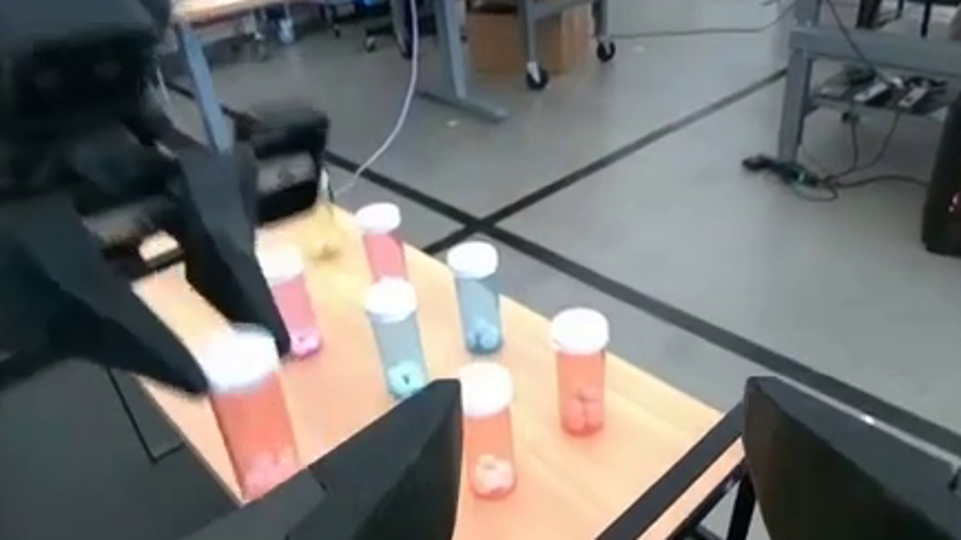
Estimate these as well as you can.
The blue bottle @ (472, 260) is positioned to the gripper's left.
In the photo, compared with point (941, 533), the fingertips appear higher.
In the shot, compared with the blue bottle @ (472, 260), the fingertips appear lower.
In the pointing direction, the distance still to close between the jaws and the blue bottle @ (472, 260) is 0.270 m.
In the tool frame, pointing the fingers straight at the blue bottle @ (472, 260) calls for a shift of 0.043 m to the left and 0.069 m down.
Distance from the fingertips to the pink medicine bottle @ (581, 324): 0.219 m.
